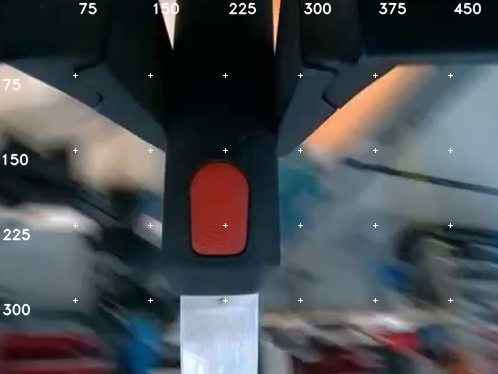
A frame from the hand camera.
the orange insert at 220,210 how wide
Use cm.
I'd put it at 1.3 centimeters.
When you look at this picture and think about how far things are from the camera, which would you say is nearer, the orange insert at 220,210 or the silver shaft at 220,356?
Looks like the orange insert.
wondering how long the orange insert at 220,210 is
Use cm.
Estimated 2.1 centimeters.
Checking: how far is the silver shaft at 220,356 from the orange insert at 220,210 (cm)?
approx 4.7 centimeters
